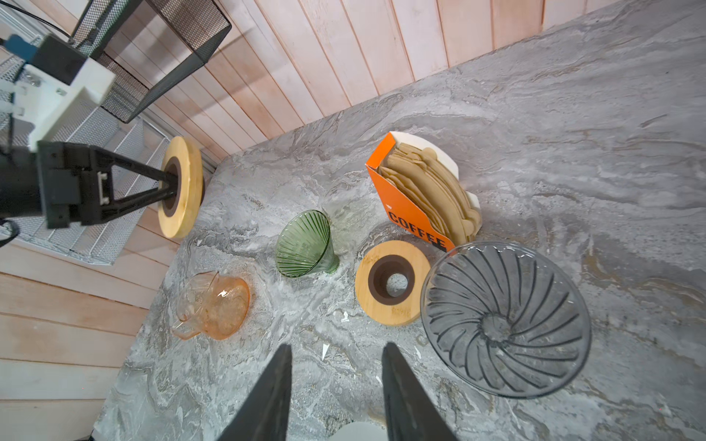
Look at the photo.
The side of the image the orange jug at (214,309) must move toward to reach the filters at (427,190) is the right.
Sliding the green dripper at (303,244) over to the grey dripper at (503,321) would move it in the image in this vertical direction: down.
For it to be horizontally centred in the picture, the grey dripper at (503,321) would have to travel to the left.
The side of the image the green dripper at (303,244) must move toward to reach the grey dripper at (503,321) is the right.
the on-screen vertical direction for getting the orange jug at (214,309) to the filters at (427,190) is up
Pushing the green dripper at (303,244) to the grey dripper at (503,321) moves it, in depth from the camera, closer
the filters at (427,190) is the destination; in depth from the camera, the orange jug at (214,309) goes closer
